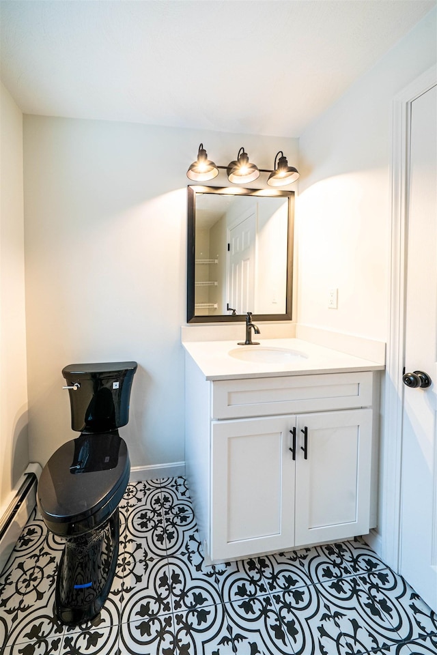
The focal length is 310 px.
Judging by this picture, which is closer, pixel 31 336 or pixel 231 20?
pixel 231 20

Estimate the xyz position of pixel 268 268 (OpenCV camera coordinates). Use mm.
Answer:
(321, -383, 2008)

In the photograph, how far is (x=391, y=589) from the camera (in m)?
1.23

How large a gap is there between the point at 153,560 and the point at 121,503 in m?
0.47

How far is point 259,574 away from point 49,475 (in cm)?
97

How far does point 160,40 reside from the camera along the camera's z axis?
124 cm

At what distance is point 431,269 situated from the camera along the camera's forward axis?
114 centimetres

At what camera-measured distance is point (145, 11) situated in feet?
3.64

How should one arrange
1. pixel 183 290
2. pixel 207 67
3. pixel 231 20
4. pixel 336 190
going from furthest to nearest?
pixel 183 290
pixel 336 190
pixel 207 67
pixel 231 20

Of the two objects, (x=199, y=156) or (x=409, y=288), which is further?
(x=199, y=156)

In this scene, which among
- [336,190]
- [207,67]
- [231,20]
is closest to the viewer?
[231,20]

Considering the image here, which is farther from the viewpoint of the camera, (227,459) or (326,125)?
(326,125)

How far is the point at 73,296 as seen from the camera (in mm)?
1799

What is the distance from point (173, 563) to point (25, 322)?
4.75ft

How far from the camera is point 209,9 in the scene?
1.10m

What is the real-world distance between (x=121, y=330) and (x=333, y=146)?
61.7 inches

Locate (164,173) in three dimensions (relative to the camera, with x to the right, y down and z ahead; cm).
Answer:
(-32, -92, 186)

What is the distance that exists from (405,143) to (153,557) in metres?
2.05

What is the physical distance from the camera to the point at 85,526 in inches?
42.2

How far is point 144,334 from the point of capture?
6.23 ft

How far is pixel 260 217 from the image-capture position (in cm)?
199

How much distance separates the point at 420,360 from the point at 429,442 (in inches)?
12.1

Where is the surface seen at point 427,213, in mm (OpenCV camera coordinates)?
(776, -423, 1150)
